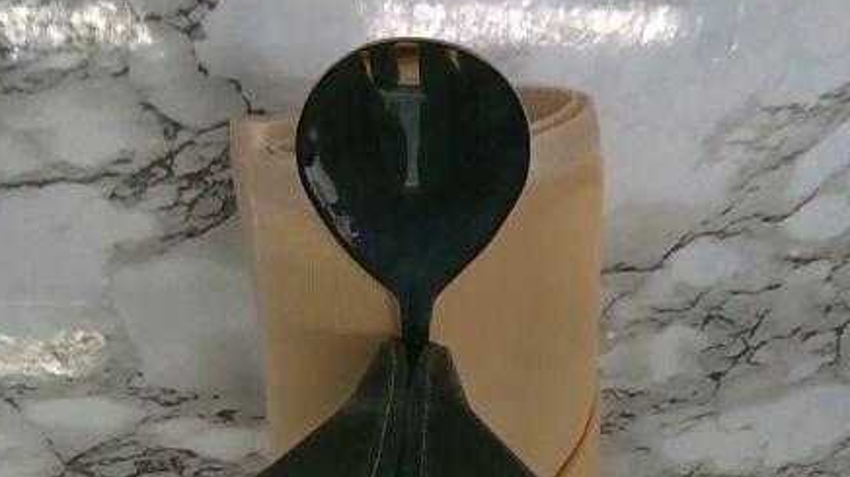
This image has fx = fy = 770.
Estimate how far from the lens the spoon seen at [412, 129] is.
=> 131 mm
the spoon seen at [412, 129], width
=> 39 mm
